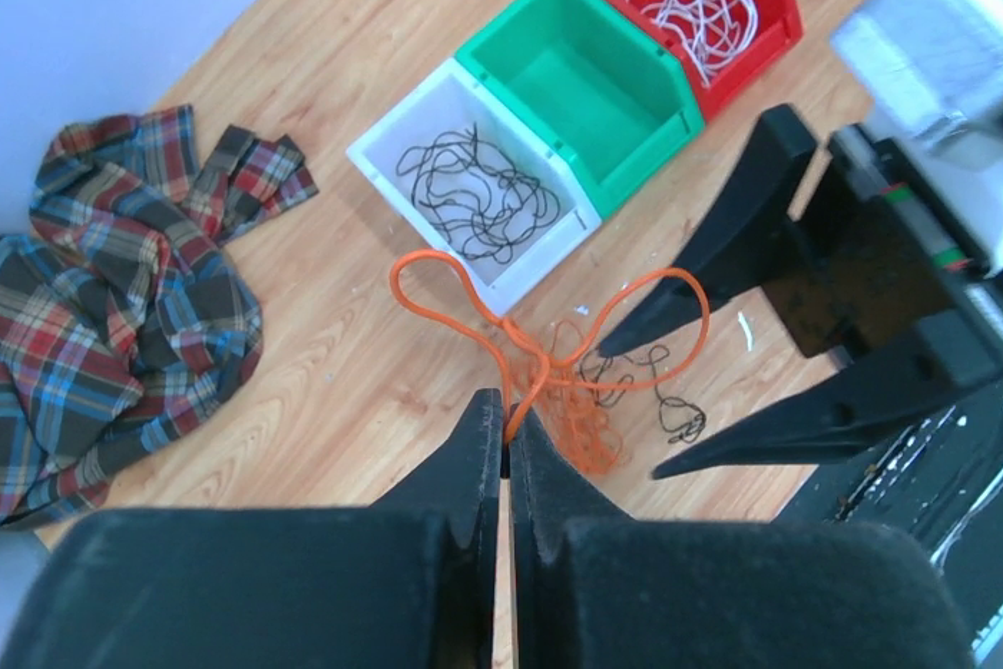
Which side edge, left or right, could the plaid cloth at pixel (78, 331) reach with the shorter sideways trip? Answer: Left.
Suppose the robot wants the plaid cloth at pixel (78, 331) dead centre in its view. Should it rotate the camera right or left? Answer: Left.
